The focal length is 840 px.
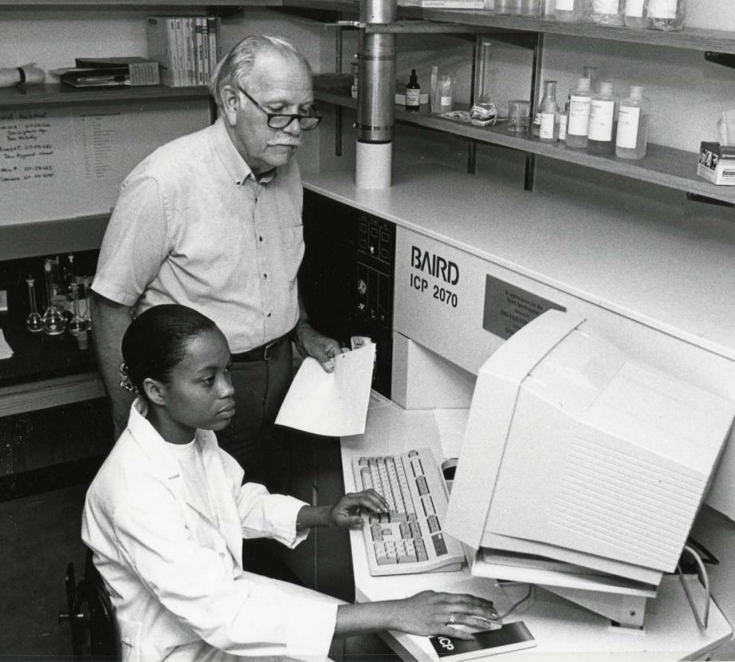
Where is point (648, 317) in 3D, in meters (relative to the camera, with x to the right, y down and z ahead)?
(0.48, -0.02, 1.45)

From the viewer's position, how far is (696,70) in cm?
190

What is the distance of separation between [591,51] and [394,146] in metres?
0.94

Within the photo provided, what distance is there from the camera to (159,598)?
1.38 meters

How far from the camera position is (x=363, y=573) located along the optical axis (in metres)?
1.57

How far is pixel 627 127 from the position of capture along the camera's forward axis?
1.77 metres

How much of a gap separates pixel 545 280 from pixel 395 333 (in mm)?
590

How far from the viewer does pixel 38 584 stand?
283cm

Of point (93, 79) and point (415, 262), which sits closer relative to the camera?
point (415, 262)

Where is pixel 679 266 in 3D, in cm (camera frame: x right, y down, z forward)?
(63, -13, 172)

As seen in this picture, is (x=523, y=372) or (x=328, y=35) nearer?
(x=523, y=372)

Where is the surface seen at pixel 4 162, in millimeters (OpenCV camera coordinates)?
(-1311, -609, 3049)

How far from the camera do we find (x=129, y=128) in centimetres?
327

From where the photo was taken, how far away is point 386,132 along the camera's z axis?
7.57ft

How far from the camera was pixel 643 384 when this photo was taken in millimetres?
1368

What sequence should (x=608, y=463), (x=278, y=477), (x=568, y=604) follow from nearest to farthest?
(x=608, y=463) < (x=568, y=604) < (x=278, y=477)

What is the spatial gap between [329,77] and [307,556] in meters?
1.71

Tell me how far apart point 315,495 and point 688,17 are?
154cm

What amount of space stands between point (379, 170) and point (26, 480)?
1.95 metres

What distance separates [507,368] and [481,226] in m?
0.73

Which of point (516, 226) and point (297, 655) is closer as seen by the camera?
point (297, 655)

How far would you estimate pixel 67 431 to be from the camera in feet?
10.7

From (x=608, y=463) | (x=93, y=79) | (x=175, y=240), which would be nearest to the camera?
(x=608, y=463)
